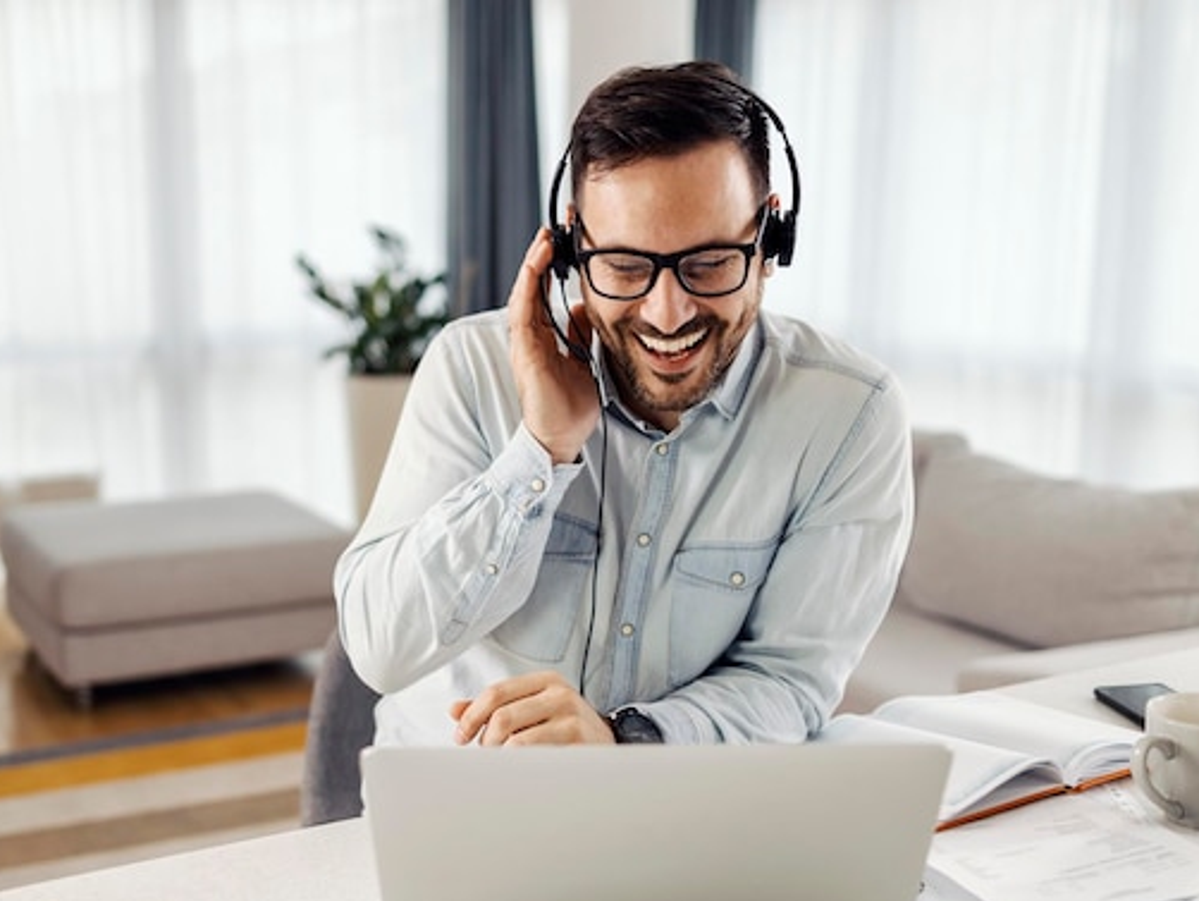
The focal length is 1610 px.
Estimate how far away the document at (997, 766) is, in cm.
143.5
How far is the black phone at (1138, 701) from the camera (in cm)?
160.9
